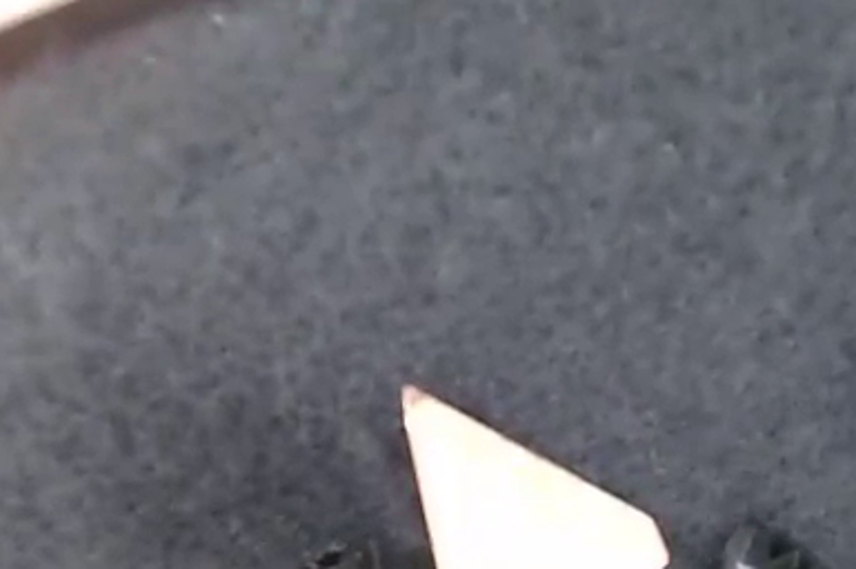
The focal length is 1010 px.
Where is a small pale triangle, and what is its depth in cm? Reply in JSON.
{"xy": [530, 550], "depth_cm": 11.9}
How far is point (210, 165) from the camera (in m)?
0.097
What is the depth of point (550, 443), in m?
0.111
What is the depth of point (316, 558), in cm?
11.9
